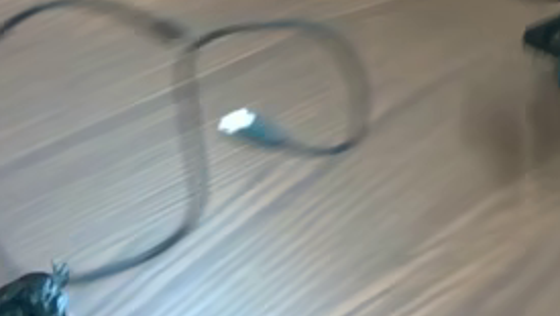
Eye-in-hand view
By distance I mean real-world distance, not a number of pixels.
The direct distance between pixel (x=406, y=102) and pixel (x=475, y=21) works out to 0.14 m.
The direct distance between pixel (x=501, y=249) and pixel (x=379, y=43) works out to 0.22 m.
The direct distance between pixel (x=357, y=162) and pixel (x=243, y=153) works out to 0.10 m.
Looking through the camera, pixel (x=501, y=249) is about 0.56 m away.
